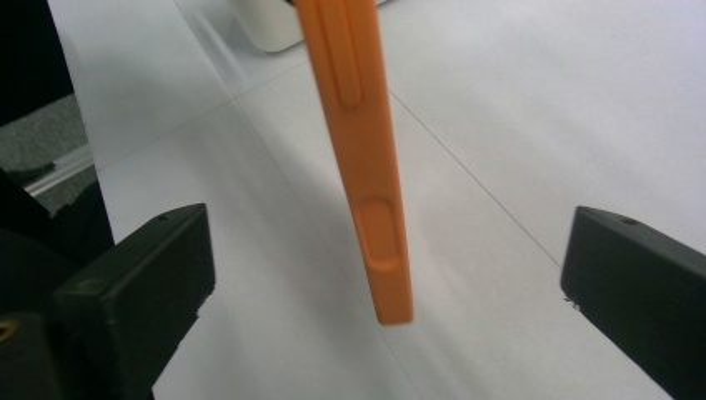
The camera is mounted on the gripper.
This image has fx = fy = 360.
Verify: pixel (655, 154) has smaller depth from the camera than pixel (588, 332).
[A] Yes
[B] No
[B]
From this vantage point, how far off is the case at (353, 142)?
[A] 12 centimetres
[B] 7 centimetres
[B]
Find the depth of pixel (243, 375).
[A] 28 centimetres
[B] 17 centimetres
[B]
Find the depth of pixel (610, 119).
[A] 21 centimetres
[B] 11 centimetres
[A]
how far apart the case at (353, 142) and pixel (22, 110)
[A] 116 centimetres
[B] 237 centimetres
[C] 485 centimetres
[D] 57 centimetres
[A]
